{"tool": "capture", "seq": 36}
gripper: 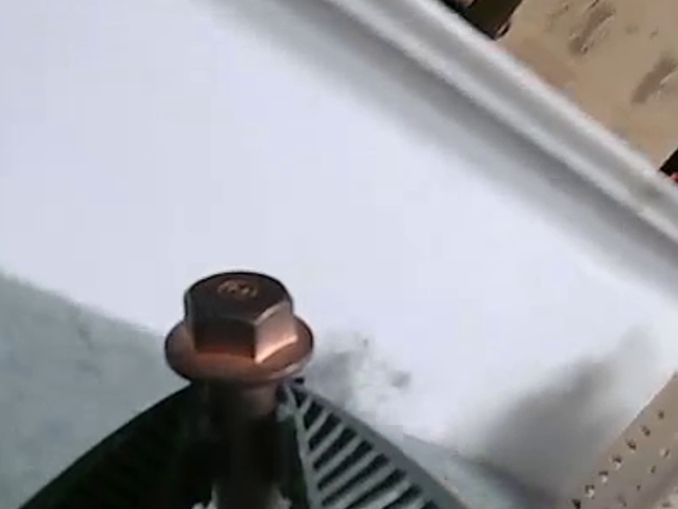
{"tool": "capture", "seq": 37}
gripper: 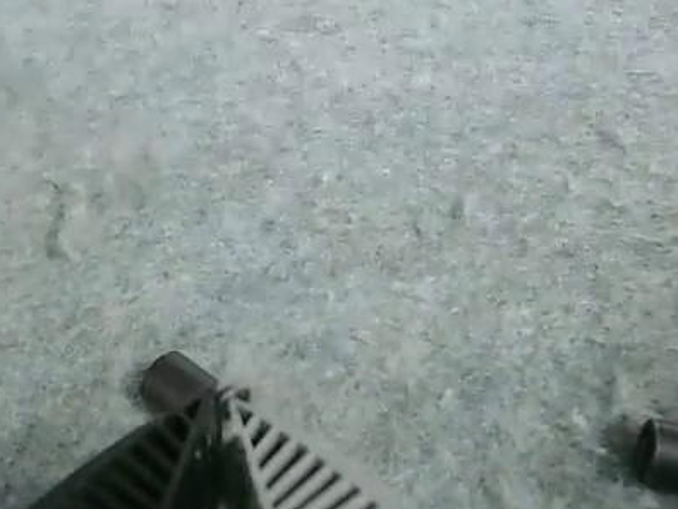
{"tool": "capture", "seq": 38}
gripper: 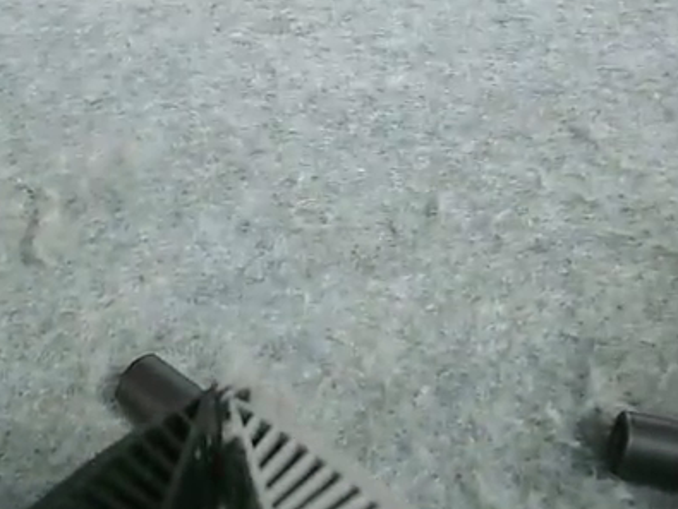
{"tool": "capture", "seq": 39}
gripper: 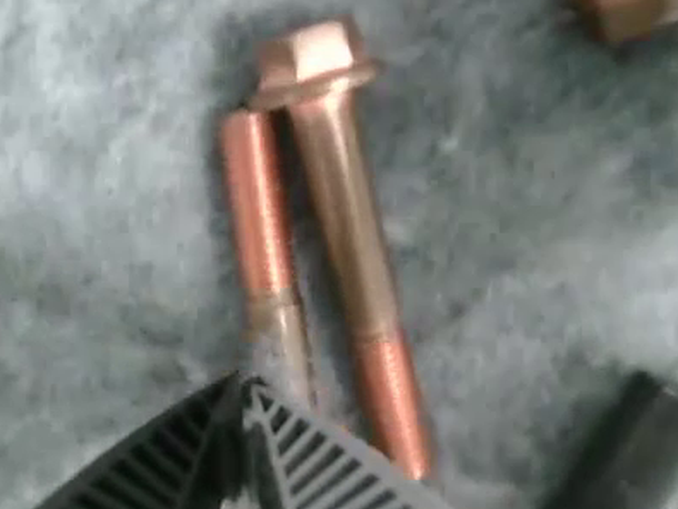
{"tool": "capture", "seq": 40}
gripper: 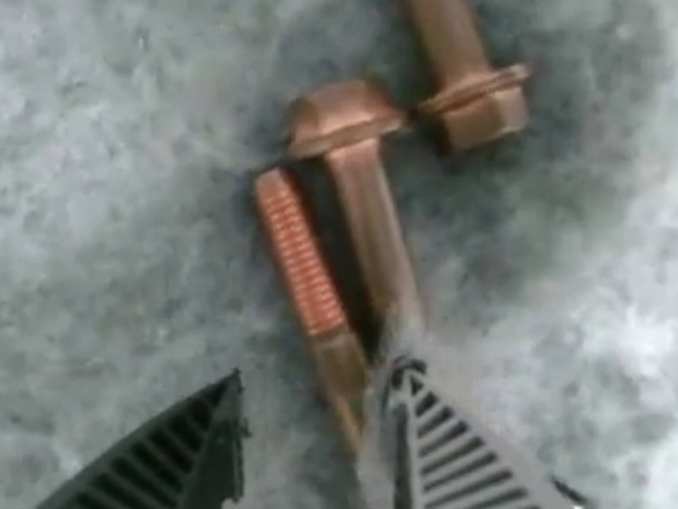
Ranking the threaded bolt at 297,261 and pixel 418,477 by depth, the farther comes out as the threaded bolt at 297,261.
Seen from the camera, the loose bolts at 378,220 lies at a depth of 13 cm.
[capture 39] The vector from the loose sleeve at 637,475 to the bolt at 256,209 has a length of 7 cm.
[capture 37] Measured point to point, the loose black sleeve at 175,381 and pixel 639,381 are 13 cm apart.
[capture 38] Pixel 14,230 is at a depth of 27 cm.
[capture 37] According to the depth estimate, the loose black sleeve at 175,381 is 21 cm from the camera.
